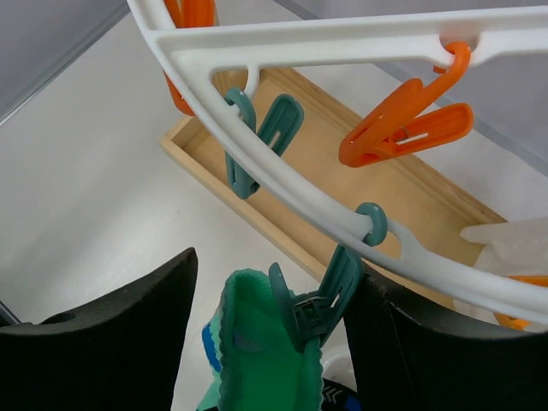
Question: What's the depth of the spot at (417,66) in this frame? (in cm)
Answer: 58.7 cm

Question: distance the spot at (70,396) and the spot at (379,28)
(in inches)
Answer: 4.6 in

